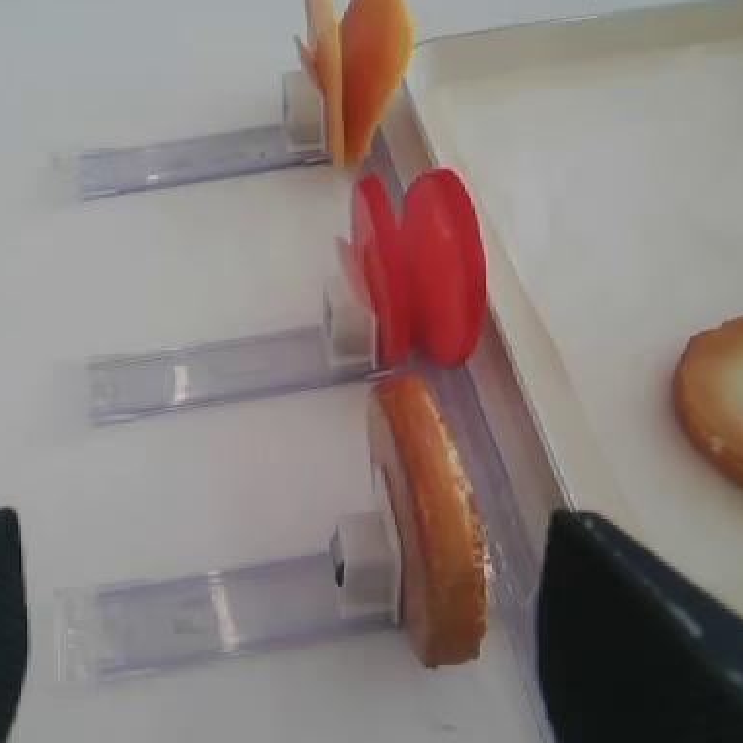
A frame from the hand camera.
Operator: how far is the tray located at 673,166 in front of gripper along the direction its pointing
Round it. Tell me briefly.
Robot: Still 39cm.
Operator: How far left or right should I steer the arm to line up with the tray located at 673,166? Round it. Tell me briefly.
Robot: Around 21cm to the right.
